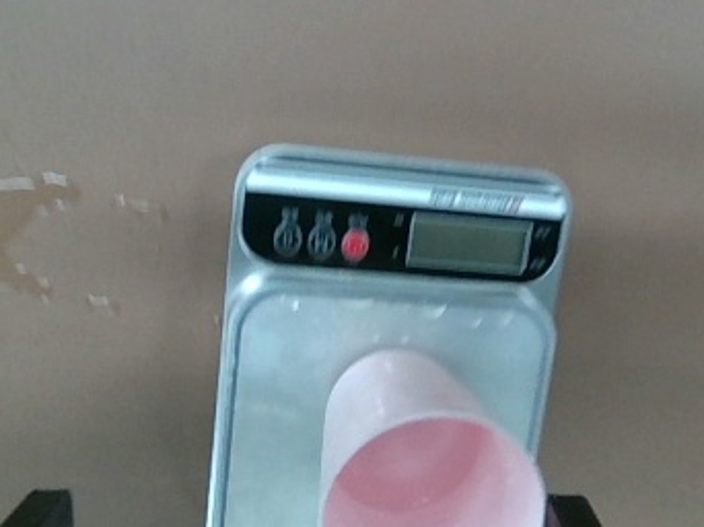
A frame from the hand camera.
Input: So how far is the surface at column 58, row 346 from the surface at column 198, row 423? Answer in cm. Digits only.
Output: 7.3
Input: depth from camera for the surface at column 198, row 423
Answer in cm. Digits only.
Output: 38.1
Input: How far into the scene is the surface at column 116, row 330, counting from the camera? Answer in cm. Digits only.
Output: 36.3
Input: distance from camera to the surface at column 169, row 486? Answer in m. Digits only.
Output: 0.389
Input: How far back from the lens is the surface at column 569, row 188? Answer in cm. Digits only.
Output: 37.1
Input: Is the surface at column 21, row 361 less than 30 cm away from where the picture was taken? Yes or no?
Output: No.
